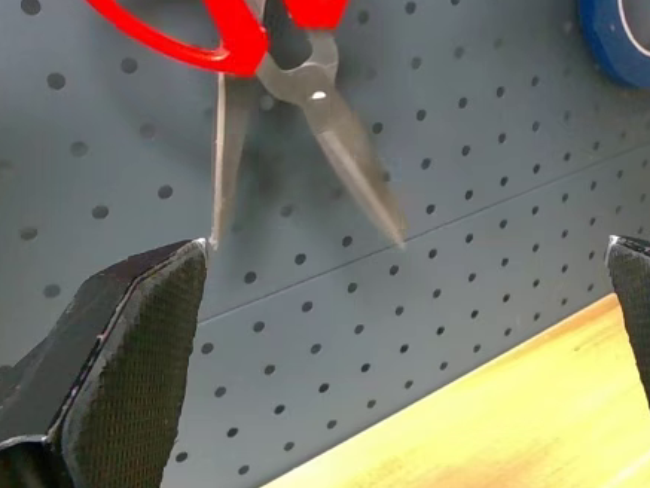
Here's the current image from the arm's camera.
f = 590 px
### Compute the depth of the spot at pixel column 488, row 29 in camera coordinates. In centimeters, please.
It's about 28.1 cm away.

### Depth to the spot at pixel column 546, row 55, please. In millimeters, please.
I'd estimate 304 mm.

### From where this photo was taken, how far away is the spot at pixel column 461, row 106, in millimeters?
The spot at pixel column 461, row 106 sits about 293 mm away.

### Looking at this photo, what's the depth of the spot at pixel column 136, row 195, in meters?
Somewhere near 0.232 m.

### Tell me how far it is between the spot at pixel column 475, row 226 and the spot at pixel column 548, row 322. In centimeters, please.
Close to 10.6 cm.

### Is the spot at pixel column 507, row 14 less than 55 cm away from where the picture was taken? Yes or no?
yes

